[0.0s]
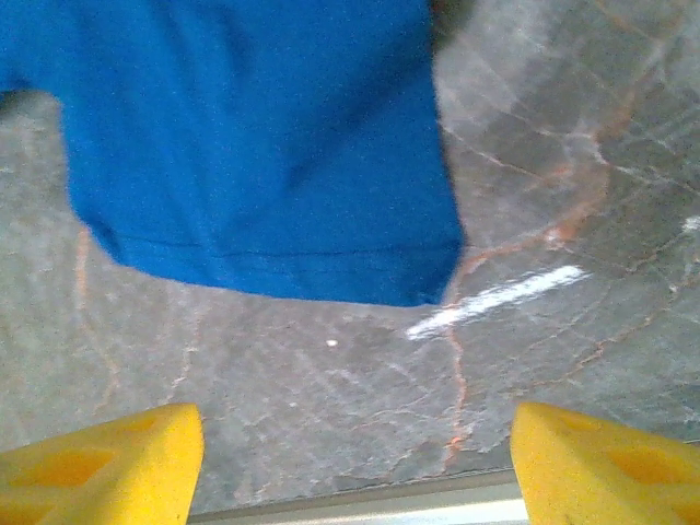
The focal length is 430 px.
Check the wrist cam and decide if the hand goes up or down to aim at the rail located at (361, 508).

down

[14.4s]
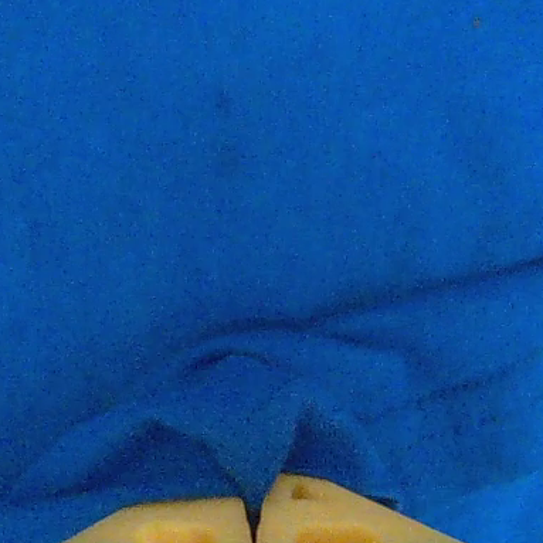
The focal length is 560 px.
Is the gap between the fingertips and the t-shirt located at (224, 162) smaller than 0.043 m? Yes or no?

No

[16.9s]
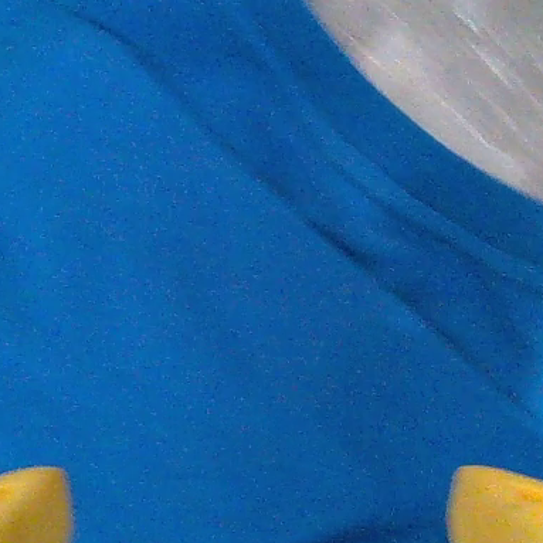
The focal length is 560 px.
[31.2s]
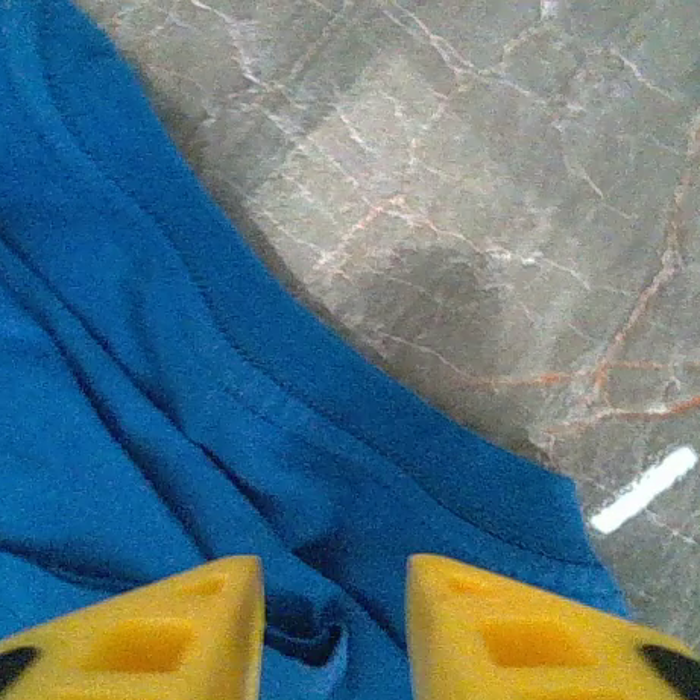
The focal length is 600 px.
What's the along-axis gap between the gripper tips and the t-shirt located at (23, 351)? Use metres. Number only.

0.05

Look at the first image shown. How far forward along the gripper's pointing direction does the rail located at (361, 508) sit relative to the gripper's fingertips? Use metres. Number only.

0.07

